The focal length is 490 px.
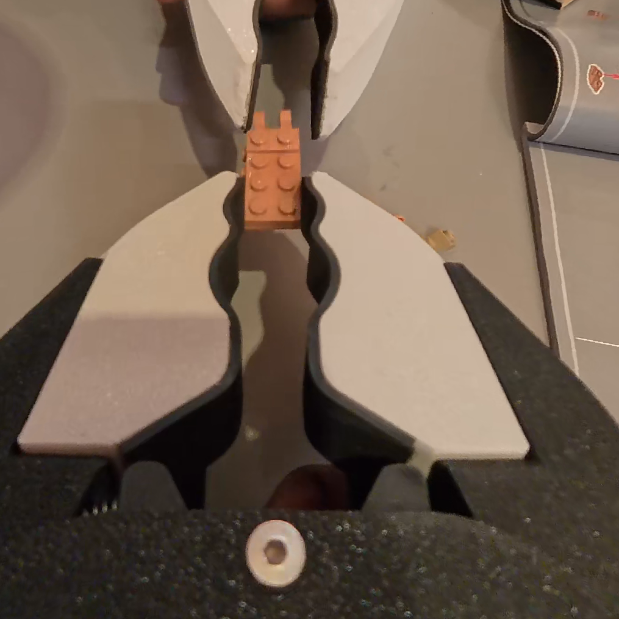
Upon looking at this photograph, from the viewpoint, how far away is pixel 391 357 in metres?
0.080

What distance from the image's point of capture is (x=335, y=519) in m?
0.058

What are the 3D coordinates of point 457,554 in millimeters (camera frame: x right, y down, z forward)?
(15, 24, 57)

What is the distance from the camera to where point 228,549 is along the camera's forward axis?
0.181ft

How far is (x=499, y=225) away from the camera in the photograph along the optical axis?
20.8 centimetres

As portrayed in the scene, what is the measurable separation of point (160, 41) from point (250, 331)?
15.7 cm

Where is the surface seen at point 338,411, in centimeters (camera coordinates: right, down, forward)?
(0.4, 1.4, 7.4)

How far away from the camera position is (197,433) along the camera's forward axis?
7.3cm

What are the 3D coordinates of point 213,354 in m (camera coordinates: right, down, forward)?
(-0.015, 0.006, 0.078)

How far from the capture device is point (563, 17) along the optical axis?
0.256m

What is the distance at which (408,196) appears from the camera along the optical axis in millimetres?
208

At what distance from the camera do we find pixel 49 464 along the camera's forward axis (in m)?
0.064

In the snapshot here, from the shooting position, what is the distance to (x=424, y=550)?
5.7 centimetres

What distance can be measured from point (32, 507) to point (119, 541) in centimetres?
1.4
